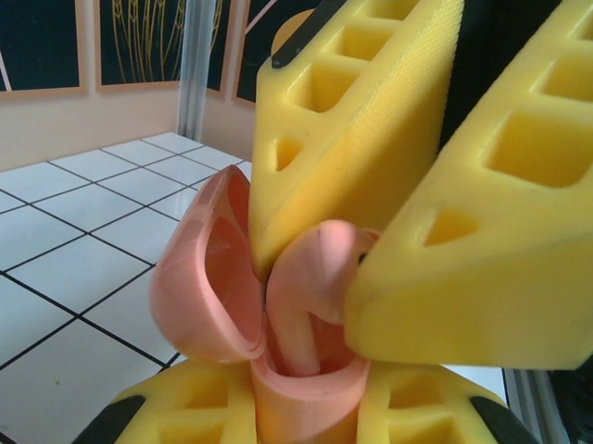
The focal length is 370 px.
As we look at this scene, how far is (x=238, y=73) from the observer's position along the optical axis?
30.91 inches

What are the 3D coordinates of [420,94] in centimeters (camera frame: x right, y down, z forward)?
(2.3, -2.4, 6.8)

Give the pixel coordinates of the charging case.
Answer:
(298,400)

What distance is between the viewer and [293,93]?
0.214 feet

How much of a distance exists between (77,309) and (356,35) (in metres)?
0.368

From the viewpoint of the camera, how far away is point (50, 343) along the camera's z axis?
0.306 metres

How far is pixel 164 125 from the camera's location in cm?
80.6

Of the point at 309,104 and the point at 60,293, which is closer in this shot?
the point at 309,104

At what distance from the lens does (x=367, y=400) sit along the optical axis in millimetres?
61

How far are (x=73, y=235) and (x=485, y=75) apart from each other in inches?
18.38

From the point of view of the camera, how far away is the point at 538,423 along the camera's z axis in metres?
0.356

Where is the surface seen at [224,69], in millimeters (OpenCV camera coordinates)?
(-152, -335, 792)

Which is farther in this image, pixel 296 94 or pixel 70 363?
pixel 70 363

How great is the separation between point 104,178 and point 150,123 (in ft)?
0.769

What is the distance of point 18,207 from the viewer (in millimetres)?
456

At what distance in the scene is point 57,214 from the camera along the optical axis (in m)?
0.464

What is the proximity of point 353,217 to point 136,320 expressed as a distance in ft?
1.099

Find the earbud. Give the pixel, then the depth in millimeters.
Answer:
(310, 287), 53 millimeters

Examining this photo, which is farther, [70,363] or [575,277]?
[70,363]
